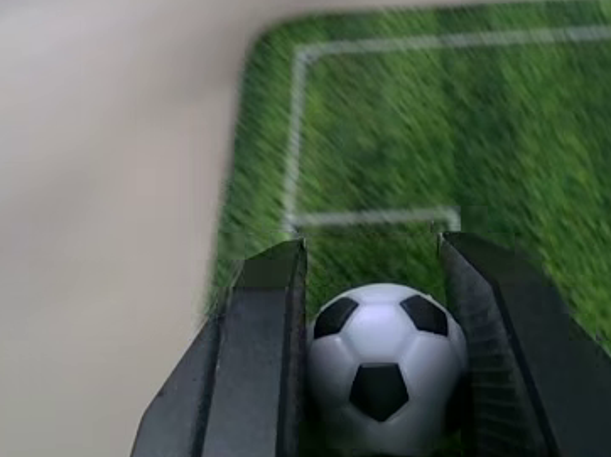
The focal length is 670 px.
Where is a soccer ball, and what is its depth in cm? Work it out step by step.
Position in the image: (385, 366)
Edges: (387, 284), (387, 452)
Apparent span = 452 − 284 = 168 px
Real span ≈ 2.1 cm
Distance from the camera = focal length × real span ÷ apparent span = 670 × 2.1 ÷ 168 = 8.4 cm
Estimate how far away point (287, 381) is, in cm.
6.5
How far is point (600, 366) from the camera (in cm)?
6.5
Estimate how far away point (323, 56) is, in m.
0.14
